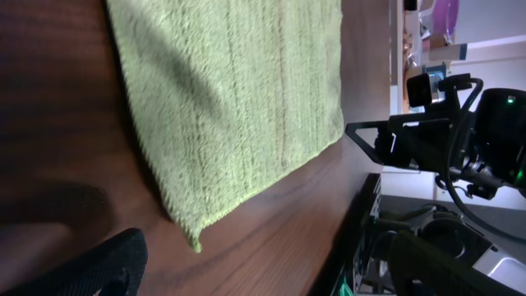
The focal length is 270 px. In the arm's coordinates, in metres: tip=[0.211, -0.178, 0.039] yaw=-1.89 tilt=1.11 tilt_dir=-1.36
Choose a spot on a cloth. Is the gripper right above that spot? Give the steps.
Cloth: at (231, 61)
Going straight down, the gripper lands at: (165, 222)
Offset right in the image ≈ 0.041 m
Offset up in the image ≈ 0.085 m
Image right, in the arm's axes = (cos(yaw), sin(yaw)) = (cos(-1.89), sin(-1.89)) = (-0.314, -0.949)
Image up, in the arm's axes = (-sin(yaw), cos(yaw)) = (0.949, -0.314)
Move = offset right × image right + offset up × image up = 0.041 × (-0.314, -0.949) + 0.085 × (0.949, -0.314) = (0.068, -0.066) m
Target = tip + move = (0.211, -0.178) + (0.068, -0.066) = (0.279, -0.244) m
Distance to move = √(0.068² + (-0.066)²) = 0.095 m
Lined up (within 0.02 m)? 0.095 ≥ 0.02, so no
